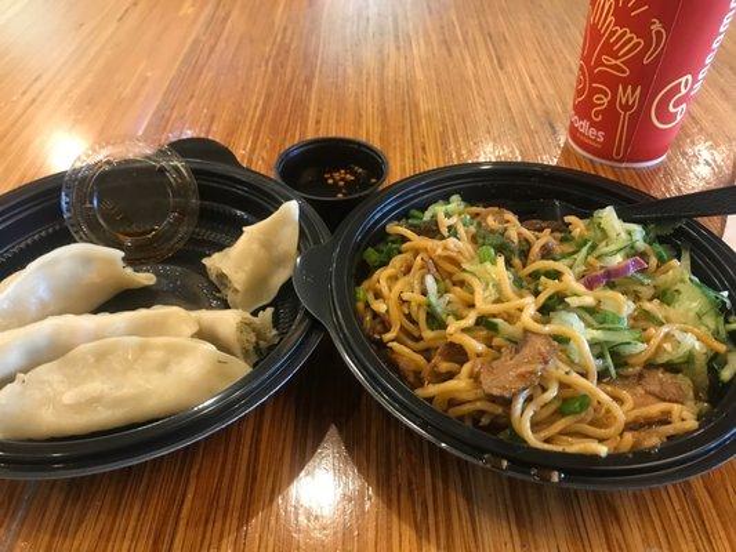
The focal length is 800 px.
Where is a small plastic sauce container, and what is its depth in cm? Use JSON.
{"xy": [131, 199], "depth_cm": 41.7}
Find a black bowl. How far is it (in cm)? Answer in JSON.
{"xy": [325, 162], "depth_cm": 43.8}
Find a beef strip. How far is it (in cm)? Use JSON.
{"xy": [517, 366], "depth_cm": 31.3}
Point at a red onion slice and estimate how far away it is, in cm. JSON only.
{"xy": [613, 272], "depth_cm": 35.3}
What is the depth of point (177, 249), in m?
0.405
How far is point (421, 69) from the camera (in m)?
0.588
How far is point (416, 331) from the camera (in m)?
0.351
